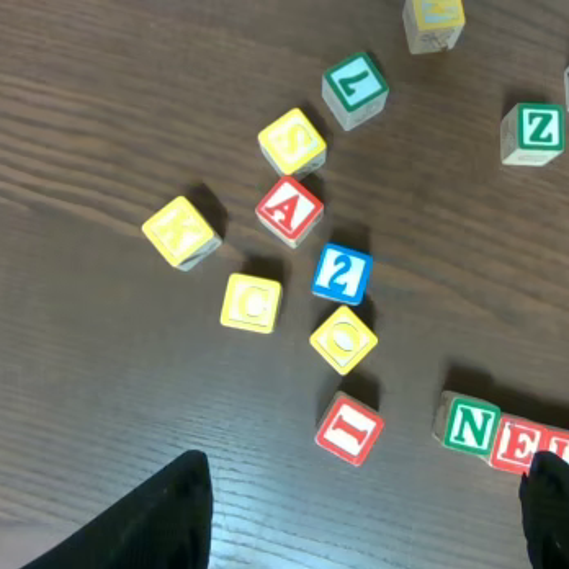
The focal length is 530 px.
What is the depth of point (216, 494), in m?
0.325
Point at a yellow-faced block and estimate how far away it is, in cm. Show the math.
Position in the image: (344, 340)
Opposite edges: (324, 322), (361, 359)
Size in pixels = sqrt((361 - 324)**2 + (359 - 322)**2) = 52 px
Physical size ~ 3.0 cm
Distance from the camera = focal length * physical size / size in pixels = 530 * 3.0 / 52 = 30.6 cm
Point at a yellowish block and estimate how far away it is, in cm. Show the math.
Position in the image: (291, 144)
Opposite edges: (275, 121), (310, 170)
Size in pixels = sqrt((310 - 275)**2 + (170 - 121)**2) = 60 px
Physical size ~ 3.4 cm
Distance from the camera = focal length * physical size / size in pixels = 530 * 3.4 / 60 = 30.0 cm
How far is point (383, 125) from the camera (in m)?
0.347
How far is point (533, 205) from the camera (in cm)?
35.3
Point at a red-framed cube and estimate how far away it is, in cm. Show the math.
Position in the image: (350, 427)
Opposite edges: (323, 415), (373, 443)
Size in pixels = sqrt((373 - 323)**2 + (443 - 415)**2) = 57 px
Physical size ~ 3.3 cm
Distance from the camera = focal length * physical size / size in pixels = 530 * 3.3 / 57 = 30.7 cm
